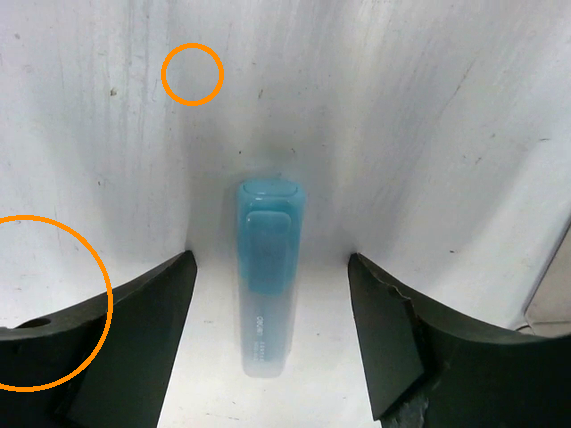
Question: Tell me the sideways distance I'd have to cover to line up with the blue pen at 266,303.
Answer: left by 0.2 centimeters

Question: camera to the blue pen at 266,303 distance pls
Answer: 15.2 centimeters

